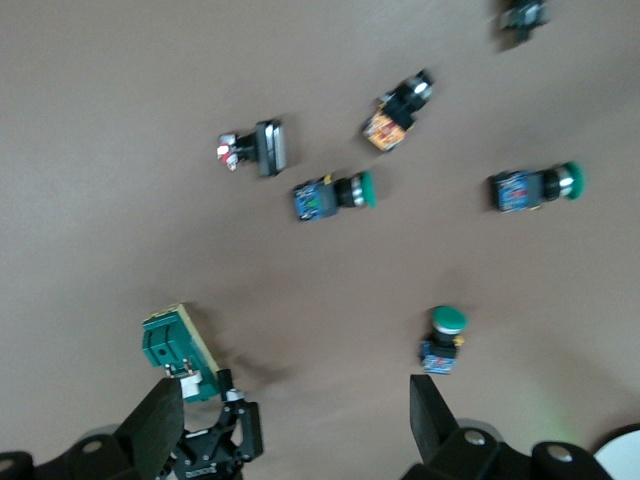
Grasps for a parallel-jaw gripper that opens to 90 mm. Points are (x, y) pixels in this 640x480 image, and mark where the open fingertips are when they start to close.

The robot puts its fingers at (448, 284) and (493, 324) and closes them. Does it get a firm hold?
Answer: No

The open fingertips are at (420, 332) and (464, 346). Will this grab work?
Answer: Yes

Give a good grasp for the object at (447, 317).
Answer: [[416, 333], [470, 340]]

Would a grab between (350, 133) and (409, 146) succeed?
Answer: Yes

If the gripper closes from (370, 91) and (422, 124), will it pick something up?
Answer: Yes

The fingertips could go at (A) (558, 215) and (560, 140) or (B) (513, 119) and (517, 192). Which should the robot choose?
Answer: A

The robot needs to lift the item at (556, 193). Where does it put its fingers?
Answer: [[529, 212], [530, 158]]

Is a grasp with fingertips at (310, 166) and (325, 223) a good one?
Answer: Yes

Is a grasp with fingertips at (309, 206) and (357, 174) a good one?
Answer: No

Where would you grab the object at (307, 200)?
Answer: [[326, 163], [339, 217]]

